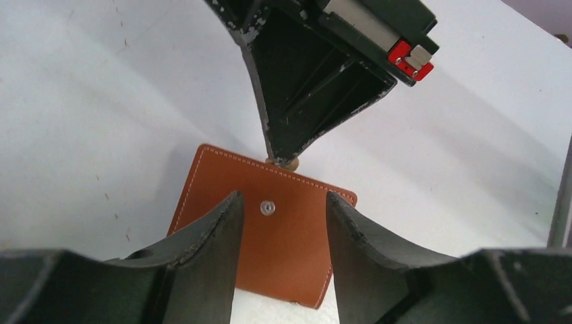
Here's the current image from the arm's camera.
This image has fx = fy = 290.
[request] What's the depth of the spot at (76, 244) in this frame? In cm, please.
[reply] 18
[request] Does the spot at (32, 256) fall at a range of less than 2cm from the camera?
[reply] no
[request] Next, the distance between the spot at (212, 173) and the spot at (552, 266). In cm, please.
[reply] 17
